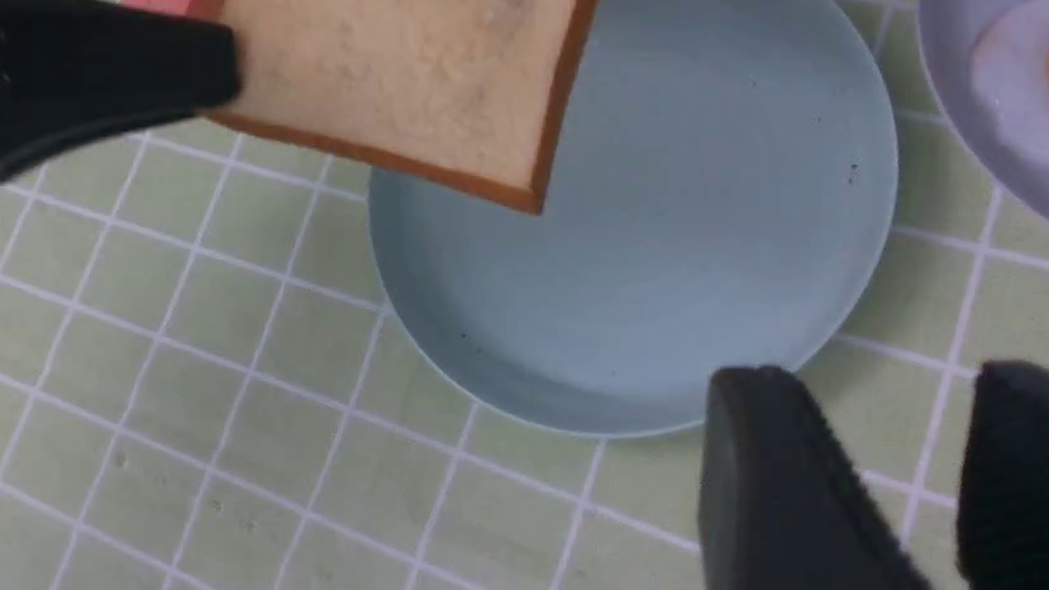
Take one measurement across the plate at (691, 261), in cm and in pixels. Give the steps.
True span ≈ 18.3 cm
Edge pixels: (461, 386), (850, 24)
Apparent span = sqrt((850 - 461)^2 + (386 - 24)^2) = 531 px
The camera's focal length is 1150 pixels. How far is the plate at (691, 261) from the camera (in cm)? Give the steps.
Distance = focal length * true span / apparent span = 1150 * 18.3 / 531 = 39.6 cm
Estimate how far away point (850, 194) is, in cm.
38.3
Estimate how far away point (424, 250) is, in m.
0.444
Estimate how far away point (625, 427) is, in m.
0.378
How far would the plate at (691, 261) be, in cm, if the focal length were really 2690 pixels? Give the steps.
Distance = focal length * true span / apparent span = 2690 * 18.3 / 531 = 92.7 cm
